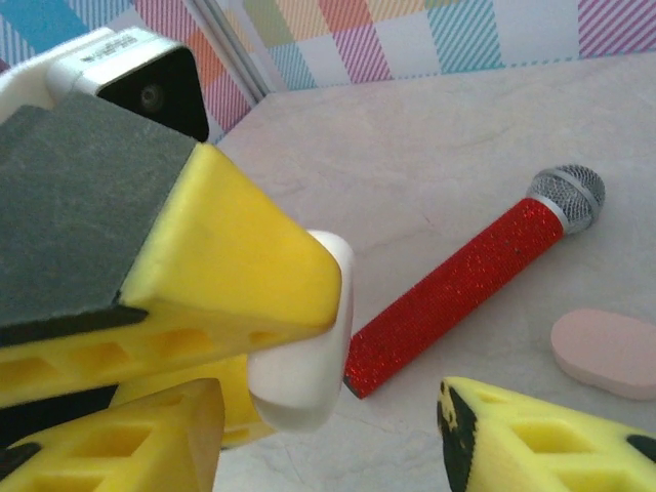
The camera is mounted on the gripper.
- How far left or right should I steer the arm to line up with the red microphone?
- From here, 6.4 inches to the right.
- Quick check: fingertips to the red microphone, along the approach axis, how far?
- Something like 7.5 inches.
